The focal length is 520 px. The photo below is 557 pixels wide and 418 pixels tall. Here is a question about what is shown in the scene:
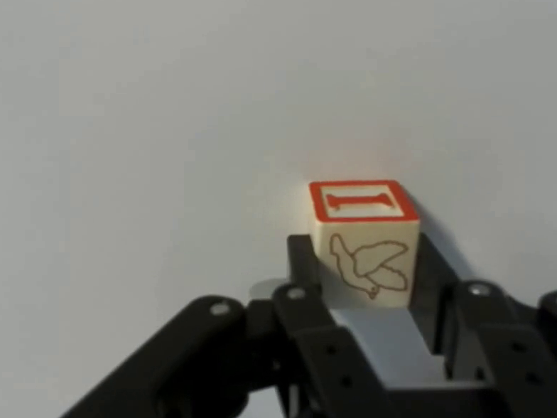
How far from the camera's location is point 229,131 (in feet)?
0.527

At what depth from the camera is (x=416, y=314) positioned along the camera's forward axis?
155 mm

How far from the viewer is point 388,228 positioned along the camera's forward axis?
0.146 metres

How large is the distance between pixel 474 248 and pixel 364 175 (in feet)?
0.166

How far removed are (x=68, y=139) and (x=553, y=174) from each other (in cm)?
15.7

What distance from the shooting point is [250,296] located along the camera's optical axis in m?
0.188

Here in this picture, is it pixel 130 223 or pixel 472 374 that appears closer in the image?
pixel 472 374

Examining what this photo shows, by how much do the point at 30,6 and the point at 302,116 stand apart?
0.082 meters

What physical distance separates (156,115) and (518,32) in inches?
4.30

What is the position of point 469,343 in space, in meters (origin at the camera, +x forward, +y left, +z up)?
(0.110, -0.040, -0.028)

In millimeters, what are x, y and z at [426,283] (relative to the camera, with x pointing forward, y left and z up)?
(145, -41, -21)

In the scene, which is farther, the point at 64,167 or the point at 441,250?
the point at 441,250

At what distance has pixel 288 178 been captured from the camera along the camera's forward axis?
0.554 feet

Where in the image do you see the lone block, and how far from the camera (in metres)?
(365, 252), 0.149 metres

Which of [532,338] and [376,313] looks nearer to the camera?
[532,338]

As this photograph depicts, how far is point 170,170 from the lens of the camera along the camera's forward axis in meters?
0.165

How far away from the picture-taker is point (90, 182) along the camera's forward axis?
16.5 cm

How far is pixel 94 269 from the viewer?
180 millimetres
